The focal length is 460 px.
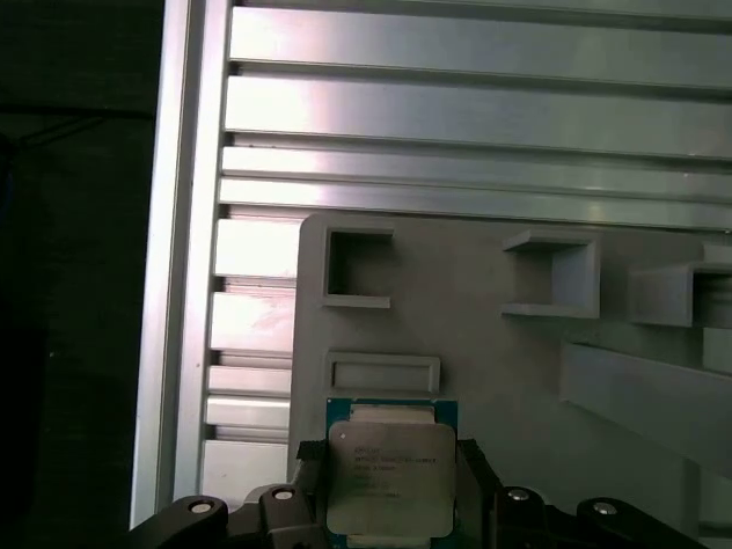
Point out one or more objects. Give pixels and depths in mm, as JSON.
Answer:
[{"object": "cpu", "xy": [390, 483], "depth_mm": 150}, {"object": "grey fixture", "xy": [481, 344], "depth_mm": 241}]

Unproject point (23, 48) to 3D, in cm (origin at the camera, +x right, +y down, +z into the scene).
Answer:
(-82.4, -54.5, 109.4)

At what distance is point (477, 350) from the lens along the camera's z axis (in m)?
0.241

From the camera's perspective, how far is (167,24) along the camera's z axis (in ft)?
0.831

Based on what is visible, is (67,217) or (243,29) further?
(67,217)

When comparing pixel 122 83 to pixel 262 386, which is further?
pixel 122 83

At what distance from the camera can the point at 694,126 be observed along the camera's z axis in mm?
255

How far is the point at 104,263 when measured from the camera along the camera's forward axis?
3.536 feet

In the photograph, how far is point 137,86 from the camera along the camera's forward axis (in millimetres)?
1089

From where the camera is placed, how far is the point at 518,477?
0.785ft

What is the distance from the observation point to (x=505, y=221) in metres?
0.252

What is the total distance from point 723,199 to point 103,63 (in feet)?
4.159

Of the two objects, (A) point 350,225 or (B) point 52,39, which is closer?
(A) point 350,225

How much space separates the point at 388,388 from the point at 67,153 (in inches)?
46.12

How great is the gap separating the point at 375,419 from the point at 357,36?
208 millimetres

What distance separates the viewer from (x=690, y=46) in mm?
257

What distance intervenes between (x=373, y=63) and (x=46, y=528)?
1302mm

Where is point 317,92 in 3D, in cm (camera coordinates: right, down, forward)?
(-2.6, -10.0, 25.3)
